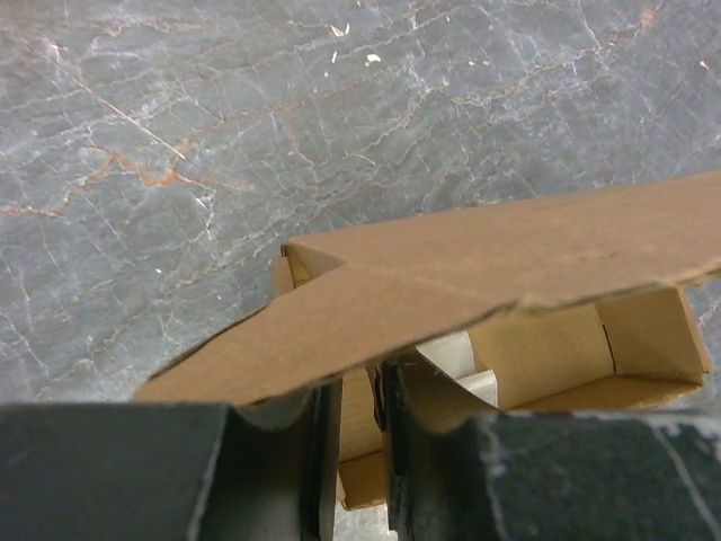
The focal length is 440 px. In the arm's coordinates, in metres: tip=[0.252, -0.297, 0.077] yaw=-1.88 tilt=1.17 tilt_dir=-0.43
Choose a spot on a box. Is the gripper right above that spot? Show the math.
Box: at (597, 316)
Where the gripper would land: (325, 350)
Offset right in the picture ≈ 0.165 m
Offset up in the picture ≈ 0.024 m
Picture right, in the arm's axes = (cos(yaw), sin(yaw)) = (cos(-1.88), sin(-1.88)) = (-0.304, -0.953)
Picture up, in the arm's axes = (-sin(yaw), cos(yaw)) = (0.953, -0.304)
Move = offset right * picture right + offset up * picture up = 0.165 * (-0.304, -0.953) + 0.024 * (0.953, -0.304) = (-0.027, -0.165) m
New position = tip + move = (0.252, -0.297) + (-0.027, -0.165) = (0.225, -0.462) m
Length of the move = sqrt((-0.027)^2 + (-0.165)^2) = 0.167 m
Lined up (within 0.02 m)? 0.167 >= 0.02, so no
